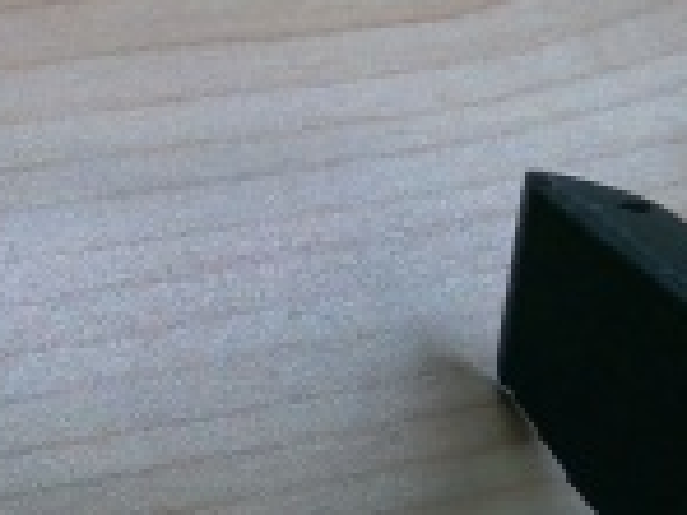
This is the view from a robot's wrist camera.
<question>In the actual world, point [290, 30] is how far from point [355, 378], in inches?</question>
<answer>Around 2 inches.</answer>
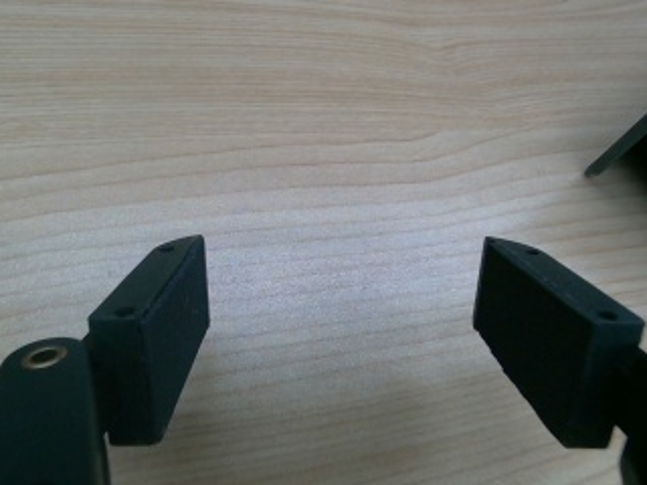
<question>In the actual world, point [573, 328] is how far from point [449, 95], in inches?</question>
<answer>Around 5 inches.</answer>
